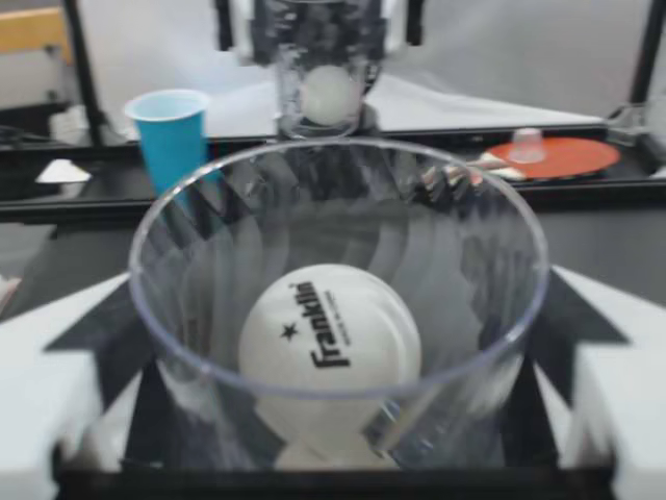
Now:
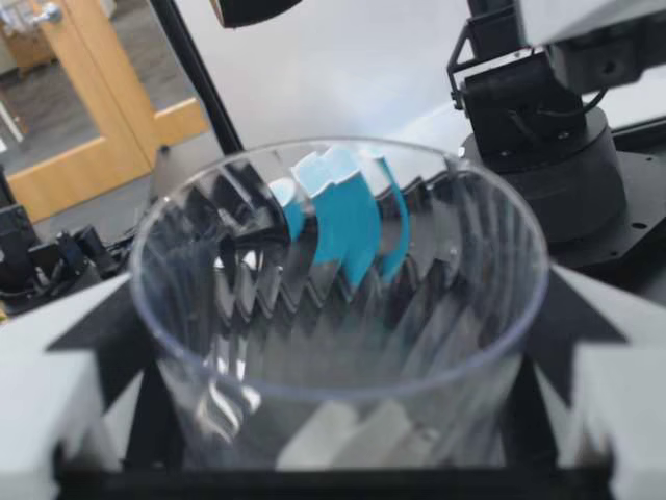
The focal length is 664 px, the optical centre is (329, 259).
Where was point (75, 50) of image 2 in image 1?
out of view
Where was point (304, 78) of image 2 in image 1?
[152, 28]
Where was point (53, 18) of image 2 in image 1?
out of view
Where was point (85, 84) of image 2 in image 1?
out of view
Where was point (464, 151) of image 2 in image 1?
[276, 116]
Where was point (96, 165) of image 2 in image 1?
out of view
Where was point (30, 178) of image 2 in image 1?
out of view
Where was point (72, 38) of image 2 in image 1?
out of view
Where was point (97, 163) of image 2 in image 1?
out of view
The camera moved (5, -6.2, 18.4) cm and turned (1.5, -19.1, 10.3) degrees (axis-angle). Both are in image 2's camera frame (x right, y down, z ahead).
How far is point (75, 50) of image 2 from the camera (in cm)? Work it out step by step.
In image 1: out of view, so can't triangulate
Depth by eye ≈ 326.3 cm
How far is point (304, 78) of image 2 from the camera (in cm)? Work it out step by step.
In image 1: (152, 28)
Lens distortion: small
With the camera's turn undone = (152, 28) rotated by (-1.5, 19.1, -10.3) degrees = (342, 70)
Shift in x = 342 - 304 = 38 px
Pixels from centre = 342 - 329 = 13 px
Depth = (focal length * move right - pixels from centre * move ahead) / shift = (664 * 5 - 13 * 18.4) / 38 = (3320 - 239.2) / 38 = 3080.8 / 38 = 81.1 cm
